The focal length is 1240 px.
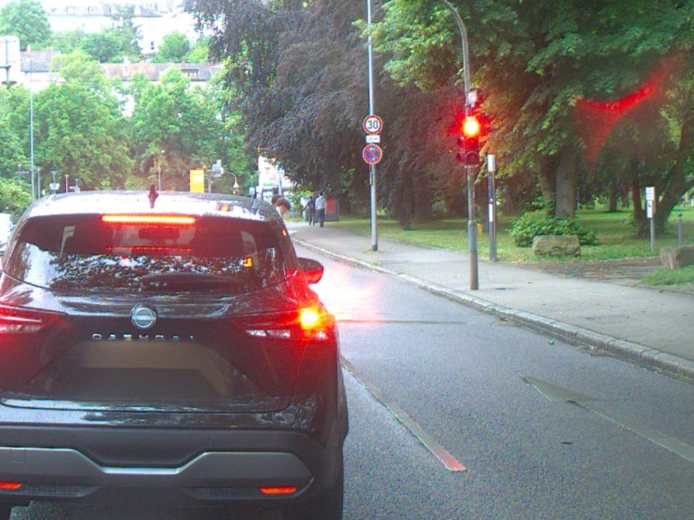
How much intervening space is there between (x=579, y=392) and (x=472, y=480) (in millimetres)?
3766

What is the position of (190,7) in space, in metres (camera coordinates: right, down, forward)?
(-8.03, -12.43, 63.16)

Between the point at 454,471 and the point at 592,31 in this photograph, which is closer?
the point at 454,471

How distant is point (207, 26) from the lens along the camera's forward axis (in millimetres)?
63904

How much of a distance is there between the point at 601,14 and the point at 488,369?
23.3m

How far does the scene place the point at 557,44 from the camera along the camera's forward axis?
32.5 meters

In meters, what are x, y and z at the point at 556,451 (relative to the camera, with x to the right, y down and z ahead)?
(1.36, 1.18, 8.37)

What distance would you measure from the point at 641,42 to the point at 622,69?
4.41ft

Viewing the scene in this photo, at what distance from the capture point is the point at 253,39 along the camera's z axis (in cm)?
6342

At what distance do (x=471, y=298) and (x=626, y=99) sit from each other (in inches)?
554

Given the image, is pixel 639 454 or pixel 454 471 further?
pixel 639 454

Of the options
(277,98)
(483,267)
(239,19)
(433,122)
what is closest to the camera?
(483,267)

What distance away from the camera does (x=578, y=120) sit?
111 ft

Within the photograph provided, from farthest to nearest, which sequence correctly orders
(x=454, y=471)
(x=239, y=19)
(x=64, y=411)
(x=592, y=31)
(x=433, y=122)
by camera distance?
(x=239, y=19), (x=433, y=122), (x=592, y=31), (x=454, y=471), (x=64, y=411)

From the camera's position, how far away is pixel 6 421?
4.99m

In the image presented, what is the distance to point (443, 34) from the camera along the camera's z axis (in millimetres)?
31995

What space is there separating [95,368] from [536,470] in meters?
3.50

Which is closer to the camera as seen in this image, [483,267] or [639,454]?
[639,454]

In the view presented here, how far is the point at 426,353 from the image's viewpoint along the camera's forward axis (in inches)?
548

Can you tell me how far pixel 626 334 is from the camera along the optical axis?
1508 cm

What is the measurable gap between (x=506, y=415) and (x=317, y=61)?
3990 centimetres

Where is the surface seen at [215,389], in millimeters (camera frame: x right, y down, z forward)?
(-542, 507, 5119)

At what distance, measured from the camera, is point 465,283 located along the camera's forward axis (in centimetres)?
2544
